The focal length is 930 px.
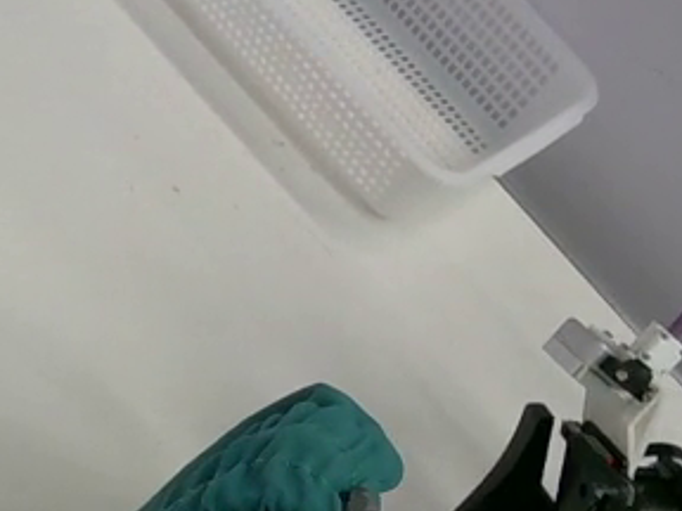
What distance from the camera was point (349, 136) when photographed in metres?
0.76

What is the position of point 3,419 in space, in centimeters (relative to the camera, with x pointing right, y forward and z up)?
(-20.8, 55.9, -10.0)

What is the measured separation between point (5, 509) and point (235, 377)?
0.598 ft

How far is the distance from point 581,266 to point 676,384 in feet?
0.47

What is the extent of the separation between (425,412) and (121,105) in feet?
1.10

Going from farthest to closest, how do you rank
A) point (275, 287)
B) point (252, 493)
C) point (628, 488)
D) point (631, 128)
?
point (631, 128), point (275, 287), point (628, 488), point (252, 493)

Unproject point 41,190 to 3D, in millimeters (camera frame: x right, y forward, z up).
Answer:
(-213, 668, 46)

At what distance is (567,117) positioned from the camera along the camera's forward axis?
0.81 m

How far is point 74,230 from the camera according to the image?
0.66 metres

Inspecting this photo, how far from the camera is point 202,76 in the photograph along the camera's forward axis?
0.80m

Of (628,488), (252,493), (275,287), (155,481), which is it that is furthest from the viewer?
(275,287)

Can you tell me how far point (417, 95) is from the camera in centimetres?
90.7

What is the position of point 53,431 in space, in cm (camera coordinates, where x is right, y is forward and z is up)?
(-18.0, 56.8, -10.9)

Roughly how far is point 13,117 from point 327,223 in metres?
0.25

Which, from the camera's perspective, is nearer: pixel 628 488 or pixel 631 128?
pixel 628 488

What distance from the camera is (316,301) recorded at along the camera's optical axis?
715 millimetres

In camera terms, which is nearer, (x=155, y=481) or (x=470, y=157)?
(x=155, y=481)

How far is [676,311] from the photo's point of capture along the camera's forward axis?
0.91 m

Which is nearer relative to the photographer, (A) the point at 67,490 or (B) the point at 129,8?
(A) the point at 67,490

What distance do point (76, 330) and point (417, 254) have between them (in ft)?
0.99

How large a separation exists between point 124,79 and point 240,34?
0.10 m

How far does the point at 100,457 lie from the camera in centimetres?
57.1

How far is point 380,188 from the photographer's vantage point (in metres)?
0.77
